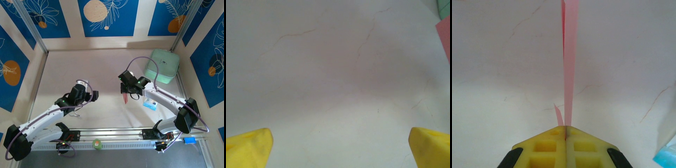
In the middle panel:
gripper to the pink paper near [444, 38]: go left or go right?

Right

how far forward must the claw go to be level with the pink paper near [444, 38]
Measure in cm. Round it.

About 16 centimetres

